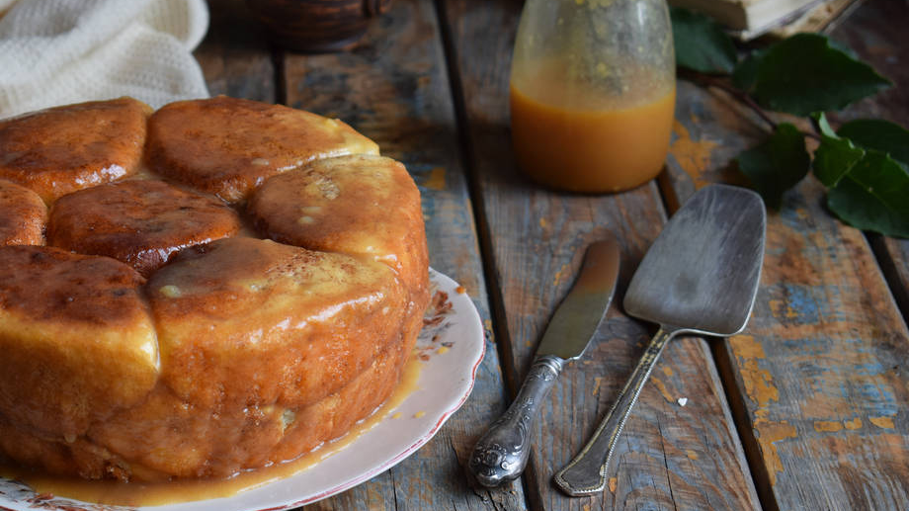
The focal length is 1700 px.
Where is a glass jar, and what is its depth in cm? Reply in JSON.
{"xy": [593, 61], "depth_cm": 79.5}
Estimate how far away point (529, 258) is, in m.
0.78
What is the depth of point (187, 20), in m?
0.92
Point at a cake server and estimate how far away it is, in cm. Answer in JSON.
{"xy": [682, 302], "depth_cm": 72.8}
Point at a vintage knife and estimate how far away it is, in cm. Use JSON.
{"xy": [547, 365], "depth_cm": 68.9}
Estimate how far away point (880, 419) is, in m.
0.68
